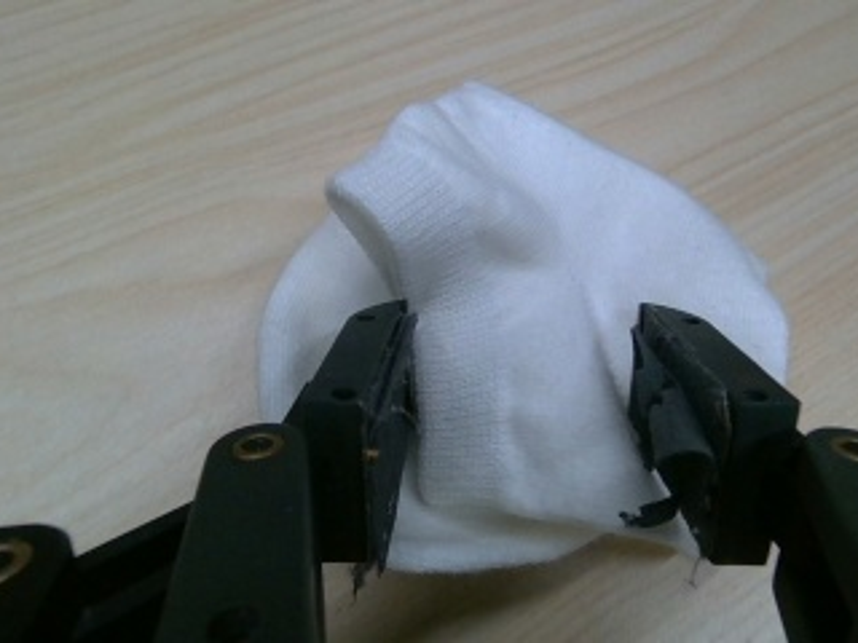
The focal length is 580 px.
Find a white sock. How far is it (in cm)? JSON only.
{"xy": [524, 234], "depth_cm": 9.5}
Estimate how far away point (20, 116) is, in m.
0.131
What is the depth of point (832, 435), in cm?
6.7
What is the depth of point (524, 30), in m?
0.165
